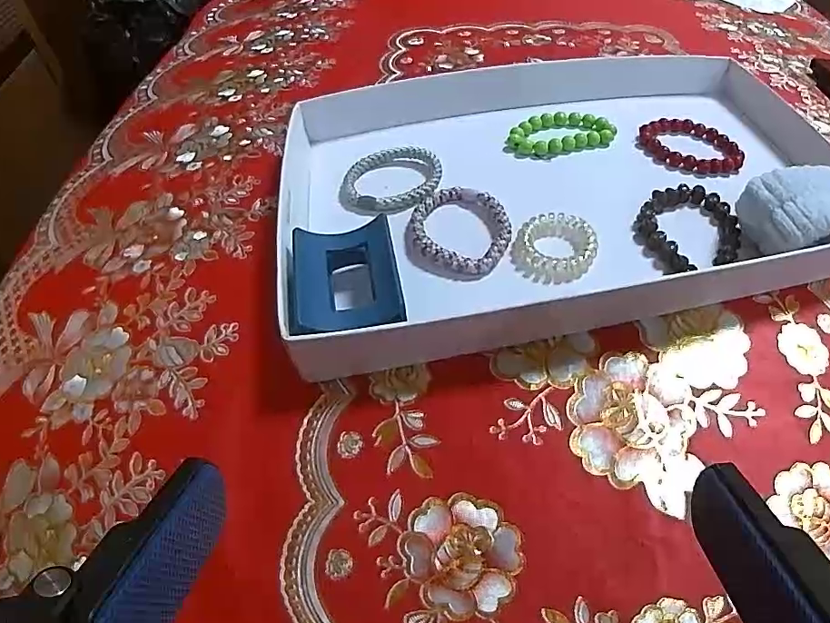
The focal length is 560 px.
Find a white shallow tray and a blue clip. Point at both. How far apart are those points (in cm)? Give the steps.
White shallow tray: at (458, 117), depth ≈ 38.0 cm
Blue clip: at (317, 257), depth ≈ 25.9 cm
Gap in the image plane ≈ 13.1 cm
Depth gap = 38.0 - 25.9 = 12.1 cm
Total distance = sqrt(gap in the image plane^2 + depth gap^2) = sqrt(13.1^2 + 12.1^2) = 17.8 cm
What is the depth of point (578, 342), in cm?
25.5
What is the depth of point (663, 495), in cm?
20.4
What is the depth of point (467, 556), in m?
0.196
